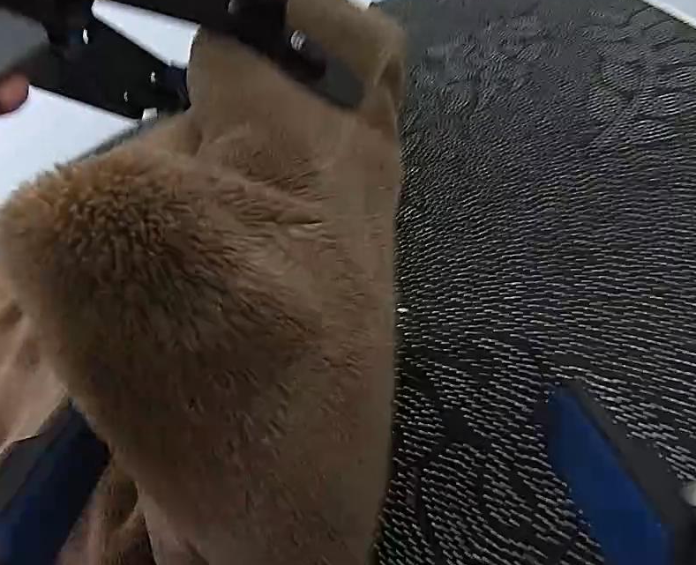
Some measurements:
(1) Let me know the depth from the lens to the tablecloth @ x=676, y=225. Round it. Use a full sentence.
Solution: In this image, the depth of the tablecloth @ x=676, y=225 is roughly 0.17 meters.
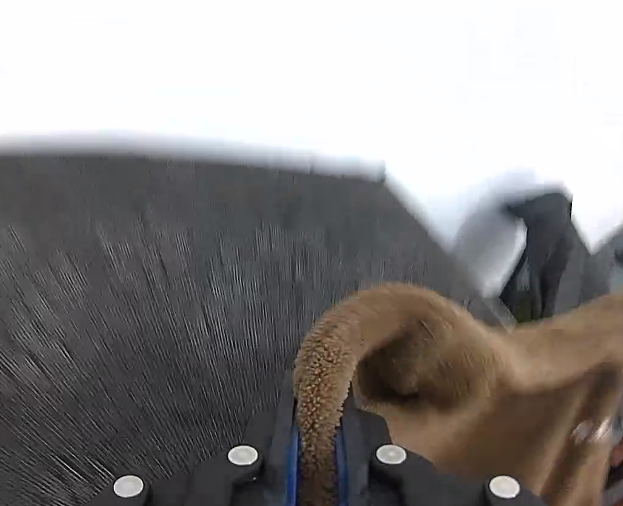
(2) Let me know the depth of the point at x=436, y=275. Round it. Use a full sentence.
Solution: In this image, the depth of the point at x=436, y=275 is roughly 0.49 meters.
